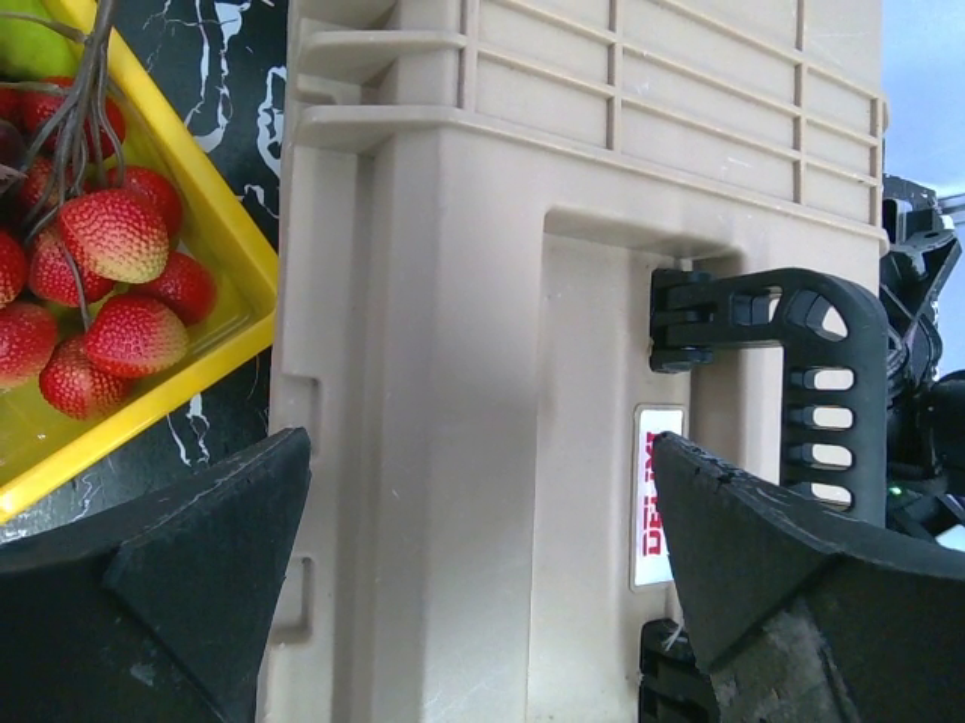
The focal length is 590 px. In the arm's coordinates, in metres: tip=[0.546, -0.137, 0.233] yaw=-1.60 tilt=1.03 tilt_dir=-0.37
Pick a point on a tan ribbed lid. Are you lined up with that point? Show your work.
Tan ribbed lid: at (498, 302)
Where the gripper would land if it went straight down: (477, 443)
Error right in the image ≈ 0.004 m
Error up in the image ≈ 0.036 m
Image right, in the arm's axes = (cos(yaw), sin(yaw)) = (cos(-1.60), sin(-1.60)) = (-0.029, -1.000)
Image up, in the arm's axes = (-sin(yaw), cos(yaw)) = (1.000, -0.029)
Move = error right · image right + error up · image up = 0.004 · (-0.029, -1.000) + 0.036 · (1.000, -0.029) = (0.036, -0.005) m
Goal = tip + move = (0.546, -0.137) + (0.036, -0.005) = (0.582, -0.142) m
Distance to move = √(0.036² + (-0.005)²) = 0.036 m
Lined up (within 0.02 m)? 0.036 ≥ 0.02, so no
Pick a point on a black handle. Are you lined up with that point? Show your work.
Black handle: at (792, 354)
Where the gripper would land if it went straight down: (477, 443)
Error right in the image ≈ 0.077 m
Error up in the image ≈ 0.024 m
Image right, in the arm's axes = (cos(yaw), sin(yaw)) = (cos(-1.60), sin(-1.60)) = (-0.029, -1.000)
Image up, in the arm's axes = (-sin(yaw), cos(yaw)) = (1.000, -0.029)
Move = error right · image right + error up · image up = 0.077 · (-0.029, -1.000) + 0.024 · (1.000, -0.029) = (0.022, -0.078) m
Goal = tip + move = (0.546, -0.137) + (0.022, -0.078) = (0.568, -0.215) m
Distance to move = √(0.022² + (-0.078)²) = 0.081 m
Lined up (within 0.02 m)? 0.081 ≥ 0.02, so no
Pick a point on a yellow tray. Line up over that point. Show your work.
Yellow tray: at (226, 241)
Where the gripper would land if it went straight down: (477, 443)
Error right in the image ≈ -0.047 m
Error up in the image ≈ 0.087 m
Image right, in the arm's axes = (cos(yaw), sin(yaw)) = (cos(-1.60), sin(-1.60)) = (-0.029, -1.000)
Image up, in the arm's axes = (-sin(yaw), cos(yaw)) = (1.000, -0.029)
Move = error right · image right + error up · image up = -0.047 · (-0.029, -1.000) + 0.087 · (1.000, -0.029) = (0.088, 0.044) m
Goal = tip + move = (0.546, -0.137) + (0.088, 0.044) = (0.634, -0.093) m
Distance to move = √(0.088² + 0.044²) = 0.098 m
Lined up before the move (within 0.02 m)? 0.098 ≥ 0.02, so no
